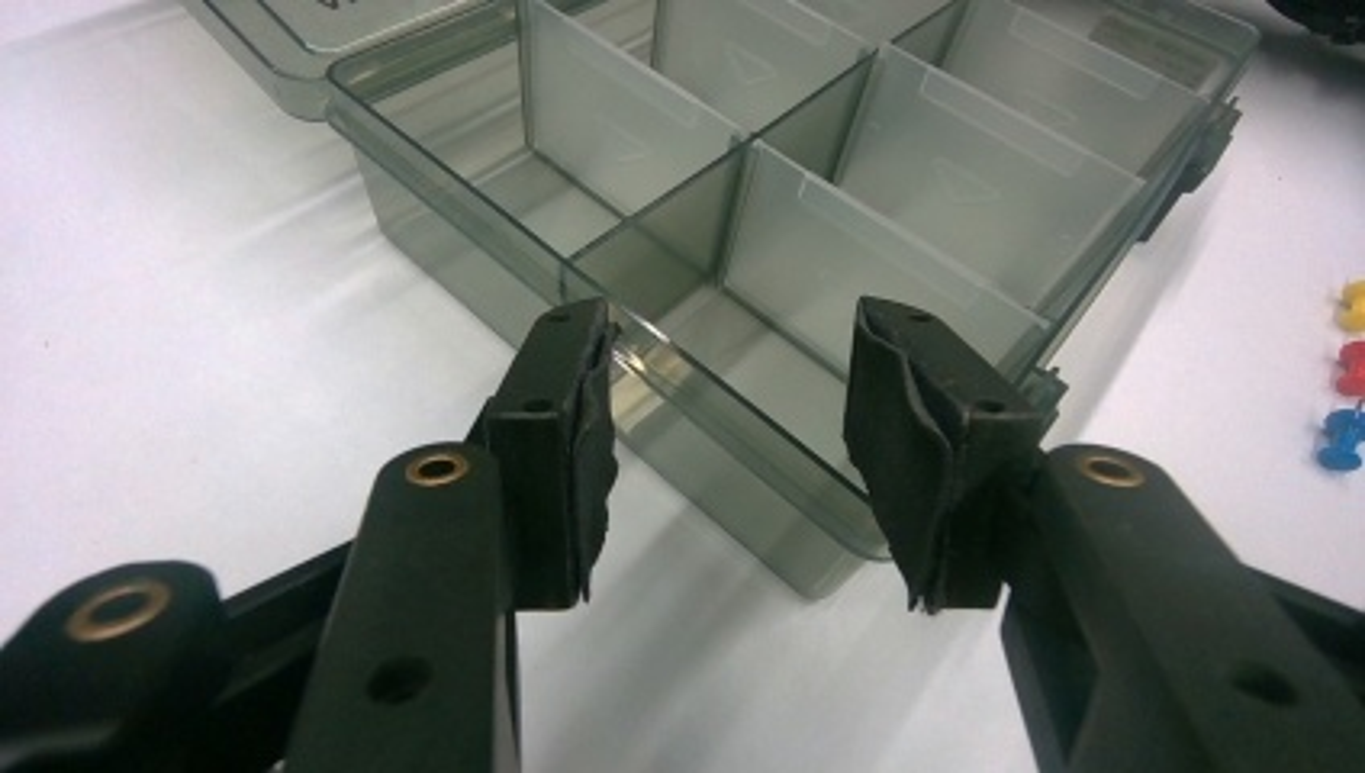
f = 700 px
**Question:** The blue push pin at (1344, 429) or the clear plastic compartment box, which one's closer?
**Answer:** clear plastic compartment box

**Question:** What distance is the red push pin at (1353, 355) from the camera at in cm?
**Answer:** 17.1

